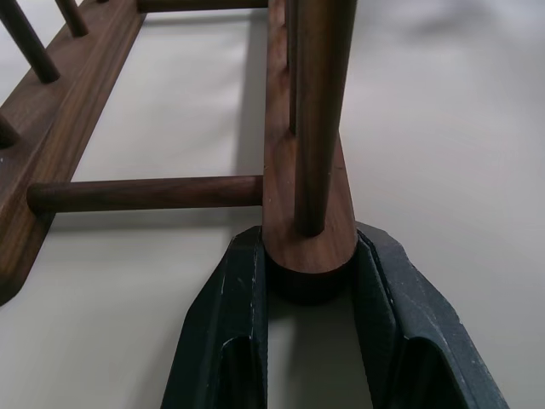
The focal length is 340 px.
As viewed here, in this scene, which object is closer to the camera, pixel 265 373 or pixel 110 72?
pixel 265 373

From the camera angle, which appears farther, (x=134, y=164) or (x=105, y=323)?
(x=134, y=164)

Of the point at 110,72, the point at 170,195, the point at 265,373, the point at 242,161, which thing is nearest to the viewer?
the point at 265,373

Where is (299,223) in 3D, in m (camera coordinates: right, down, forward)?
(0.006, 0.004, 0.081)

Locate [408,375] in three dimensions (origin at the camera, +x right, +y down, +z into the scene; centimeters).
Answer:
(2.5, 3.2, 6.2)

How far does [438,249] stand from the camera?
99 mm

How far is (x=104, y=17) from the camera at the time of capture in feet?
0.559

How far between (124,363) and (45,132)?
3.31 inches

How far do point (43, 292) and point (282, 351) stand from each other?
70 mm

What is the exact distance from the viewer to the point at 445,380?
0.056 m

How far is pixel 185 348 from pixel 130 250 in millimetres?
51

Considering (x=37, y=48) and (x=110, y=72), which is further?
(x=110, y=72)

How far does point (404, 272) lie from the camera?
6.9 cm

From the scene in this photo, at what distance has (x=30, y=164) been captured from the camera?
0.107 metres

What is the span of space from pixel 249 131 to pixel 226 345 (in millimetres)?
93

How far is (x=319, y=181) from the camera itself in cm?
7.0

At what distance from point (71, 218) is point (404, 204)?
10.9 cm

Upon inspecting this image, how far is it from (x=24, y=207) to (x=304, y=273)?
0.088 metres

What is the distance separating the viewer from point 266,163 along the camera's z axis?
0.323ft

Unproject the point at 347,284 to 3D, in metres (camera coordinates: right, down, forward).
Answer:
(0.020, 0.021, 0.089)

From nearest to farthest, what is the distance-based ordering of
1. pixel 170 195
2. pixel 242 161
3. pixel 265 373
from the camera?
pixel 265 373, pixel 170 195, pixel 242 161

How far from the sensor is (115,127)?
0.141 metres

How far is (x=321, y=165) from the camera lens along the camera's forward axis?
0.067 m
